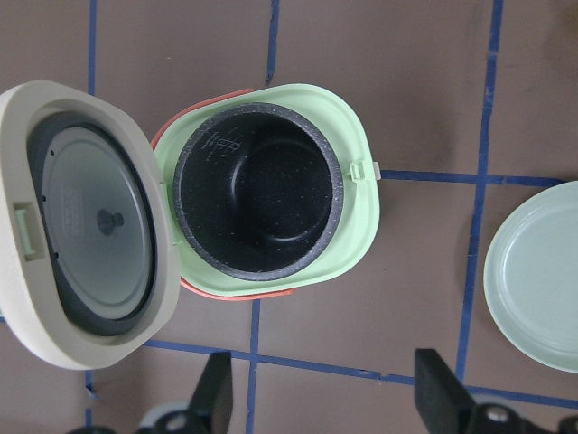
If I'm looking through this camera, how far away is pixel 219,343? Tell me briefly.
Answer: I'd say 0.543 m.
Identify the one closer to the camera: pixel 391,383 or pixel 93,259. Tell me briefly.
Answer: Closer: pixel 93,259
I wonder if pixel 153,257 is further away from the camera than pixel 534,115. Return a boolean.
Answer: false
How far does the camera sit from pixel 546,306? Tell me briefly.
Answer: It's about 0.444 m away.
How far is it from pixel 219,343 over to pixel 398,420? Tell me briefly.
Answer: Around 0.240 m.
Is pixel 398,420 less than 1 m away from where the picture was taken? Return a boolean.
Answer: true
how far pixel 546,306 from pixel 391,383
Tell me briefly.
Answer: roughly 0.193 m
